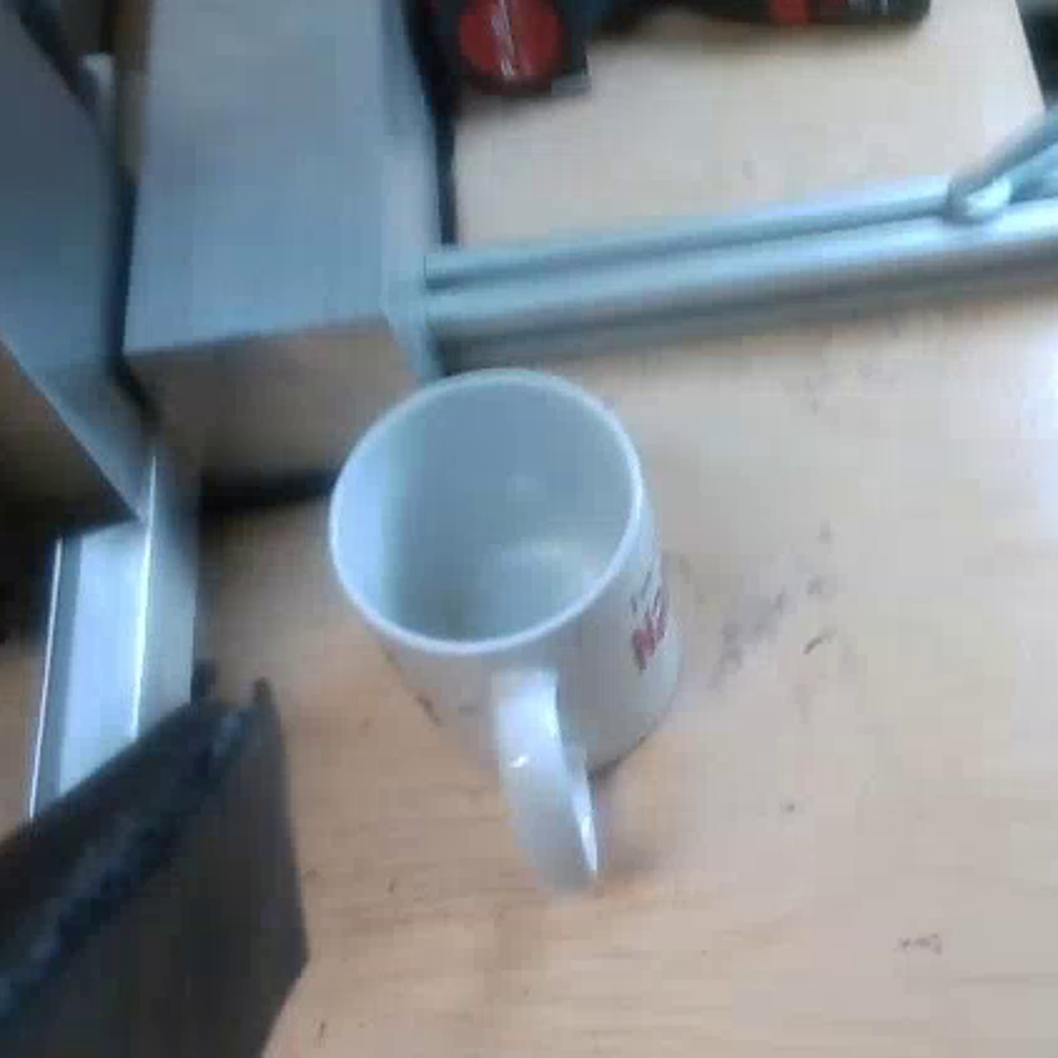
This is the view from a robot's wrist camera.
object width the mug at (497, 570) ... 7.6 cm
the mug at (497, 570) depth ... 45.7 cm
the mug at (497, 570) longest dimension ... 12.2 cm
